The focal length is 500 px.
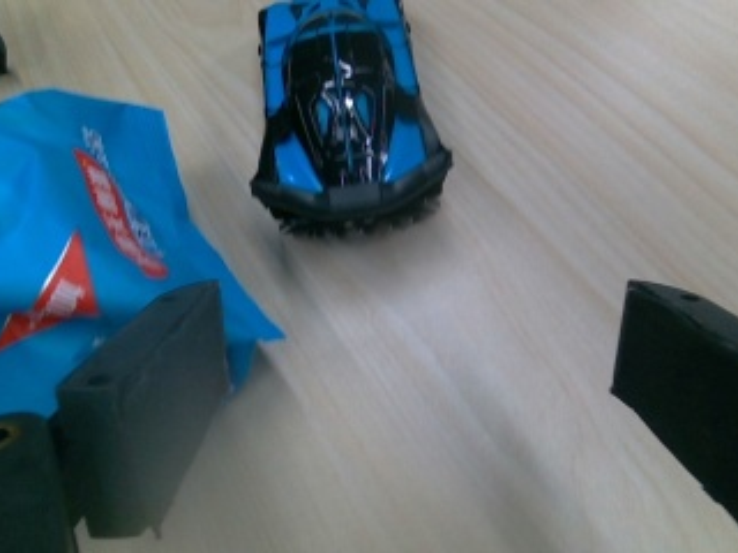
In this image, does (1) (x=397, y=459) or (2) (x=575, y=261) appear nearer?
(1) (x=397, y=459)

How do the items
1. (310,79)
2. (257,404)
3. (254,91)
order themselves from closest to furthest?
(257,404) → (310,79) → (254,91)

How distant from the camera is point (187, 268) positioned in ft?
0.485

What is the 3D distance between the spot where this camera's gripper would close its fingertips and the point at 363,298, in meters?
0.068

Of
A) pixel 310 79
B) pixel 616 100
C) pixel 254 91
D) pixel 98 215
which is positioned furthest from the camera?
pixel 254 91

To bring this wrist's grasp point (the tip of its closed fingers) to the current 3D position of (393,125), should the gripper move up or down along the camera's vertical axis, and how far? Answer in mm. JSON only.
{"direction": "up", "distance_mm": 59}

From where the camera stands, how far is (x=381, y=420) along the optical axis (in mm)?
158

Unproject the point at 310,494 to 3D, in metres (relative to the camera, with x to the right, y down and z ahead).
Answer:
(-0.018, 0.065, 0.149)

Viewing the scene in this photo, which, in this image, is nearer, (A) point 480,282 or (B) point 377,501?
(B) point 377,501

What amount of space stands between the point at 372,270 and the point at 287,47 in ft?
0.336

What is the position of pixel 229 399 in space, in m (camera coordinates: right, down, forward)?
(-0.046, 0.041, 0.165)

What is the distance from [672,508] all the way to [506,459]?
0.046 m

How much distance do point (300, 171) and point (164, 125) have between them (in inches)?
2.44

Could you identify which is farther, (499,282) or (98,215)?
(499,282)

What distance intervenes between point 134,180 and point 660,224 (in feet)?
0.603

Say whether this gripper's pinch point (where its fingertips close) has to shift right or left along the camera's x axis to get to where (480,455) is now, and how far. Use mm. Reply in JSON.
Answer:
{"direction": "right", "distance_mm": 23}

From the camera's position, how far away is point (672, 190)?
0.187 metres

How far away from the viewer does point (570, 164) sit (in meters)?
0.198

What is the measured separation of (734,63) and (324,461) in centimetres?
23.7

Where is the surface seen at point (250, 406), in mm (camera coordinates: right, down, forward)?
(-39, 43, 165)

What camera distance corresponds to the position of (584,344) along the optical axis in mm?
162

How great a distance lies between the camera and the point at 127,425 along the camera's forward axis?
0.063 metres

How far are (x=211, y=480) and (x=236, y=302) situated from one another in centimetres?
5.6

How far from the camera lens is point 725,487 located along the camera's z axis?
2.73 inches

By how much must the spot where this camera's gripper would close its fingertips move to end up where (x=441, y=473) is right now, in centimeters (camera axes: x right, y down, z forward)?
(1.1, 5.2, 3.6)

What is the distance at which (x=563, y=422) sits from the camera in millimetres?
151

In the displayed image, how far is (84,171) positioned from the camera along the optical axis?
13.9cm
